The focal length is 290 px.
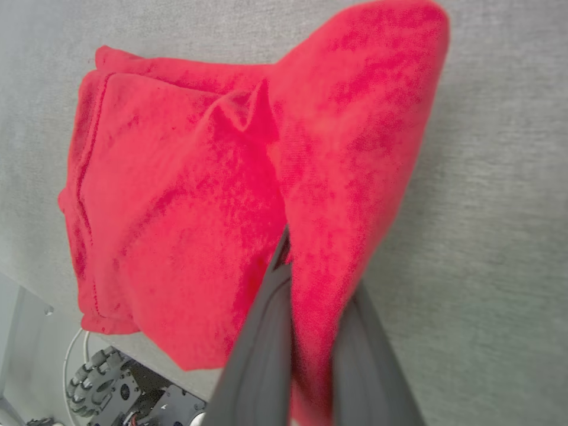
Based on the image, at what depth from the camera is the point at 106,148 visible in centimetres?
18.2

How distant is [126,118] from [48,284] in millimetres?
185

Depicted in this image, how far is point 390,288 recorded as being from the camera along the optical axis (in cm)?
12.0

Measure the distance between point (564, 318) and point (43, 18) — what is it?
516 millimetres

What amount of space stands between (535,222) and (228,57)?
173 mm

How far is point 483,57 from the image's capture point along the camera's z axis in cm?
10.7

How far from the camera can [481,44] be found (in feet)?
0.353

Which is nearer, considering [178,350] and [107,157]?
[178,350]

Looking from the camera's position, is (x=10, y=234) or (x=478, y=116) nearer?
(x=478, y=116)

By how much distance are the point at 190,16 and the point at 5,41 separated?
387 mm

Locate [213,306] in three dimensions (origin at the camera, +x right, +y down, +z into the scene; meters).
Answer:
(-0.032, 0.042, 0.135)

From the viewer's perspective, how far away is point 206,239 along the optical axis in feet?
0.453

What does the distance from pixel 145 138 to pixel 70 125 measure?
13.4 cm

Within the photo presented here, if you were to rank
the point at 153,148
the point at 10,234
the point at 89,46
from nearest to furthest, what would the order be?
1. the point at 153,148
2. the point at 89,46
3. the point at 10,234

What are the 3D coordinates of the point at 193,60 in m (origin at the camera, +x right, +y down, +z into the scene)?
(-0.057, -0.096, 0.185)

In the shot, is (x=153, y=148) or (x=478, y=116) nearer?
(x=478, y=116)

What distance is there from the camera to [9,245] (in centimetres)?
29.8

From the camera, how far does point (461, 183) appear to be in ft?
0.354

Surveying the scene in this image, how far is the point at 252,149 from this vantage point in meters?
0.130

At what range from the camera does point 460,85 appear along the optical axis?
11.0 centimetres

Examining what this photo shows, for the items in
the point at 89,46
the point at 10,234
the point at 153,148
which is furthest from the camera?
the point at 10,234

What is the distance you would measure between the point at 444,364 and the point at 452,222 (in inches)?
2.24

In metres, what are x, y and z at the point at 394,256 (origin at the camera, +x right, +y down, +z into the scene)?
(0.047, 0.018, 0.119)
